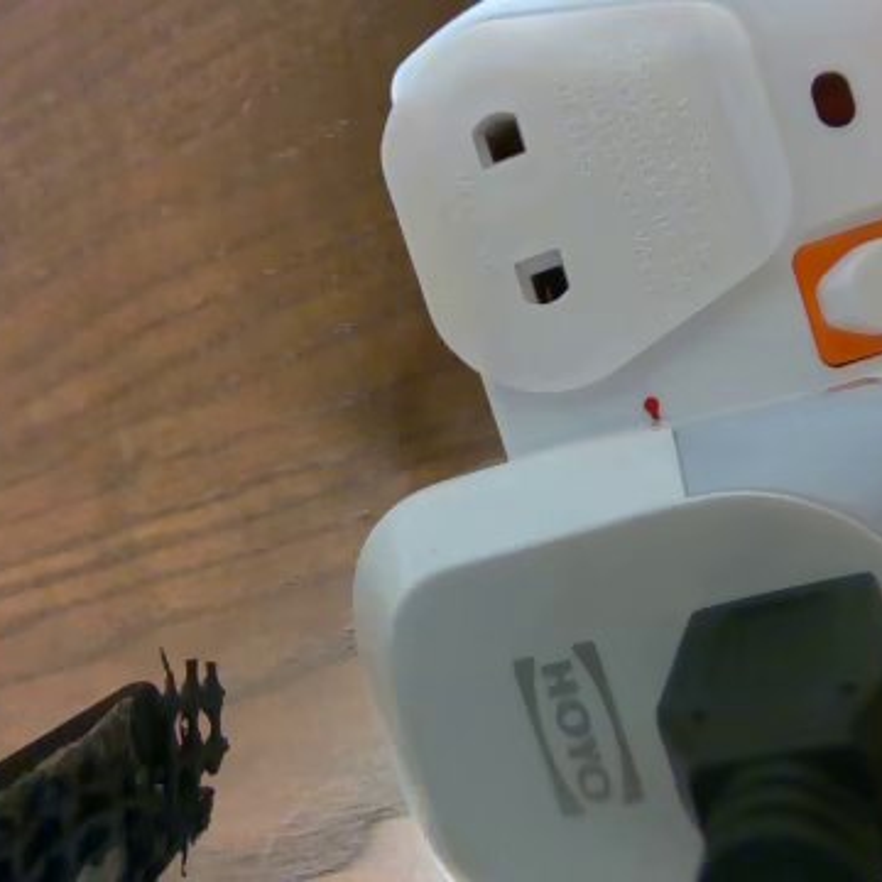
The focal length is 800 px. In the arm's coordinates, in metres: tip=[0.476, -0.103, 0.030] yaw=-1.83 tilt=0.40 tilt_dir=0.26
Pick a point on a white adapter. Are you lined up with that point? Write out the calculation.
White adapter: at (682, 209)
Spot straight below the gripper: (544, 728)
Gap right in the picture ≈ 0.015 m
Gap up in the picture ≈ 0.062 m
Picture right, in the arm's axes = (cos(yaw), sin(yaw)) = (cos(-1.83), sin(-1.83)) = (-0.256, -0.967)
Picture up, in the arm's axes = (-sin(yaw), cos(yaw)) = (0.967, -0.256)
Move = gap right × picture right + gap up × picture up = 0.015 × (-0.256, -0.967) + 0.062 × (0.967, -0.256) = (0.056, -0.030) m
New position = tip + move = (0.476, -0.103) + (0.056, -0.030) = (0.532, -0.133) m
Distance to move = √(0.056² + (-0.030)²) = 0.064 m
Lined up (within 0.02 m)? 0.064 ≥ 0.02, so no
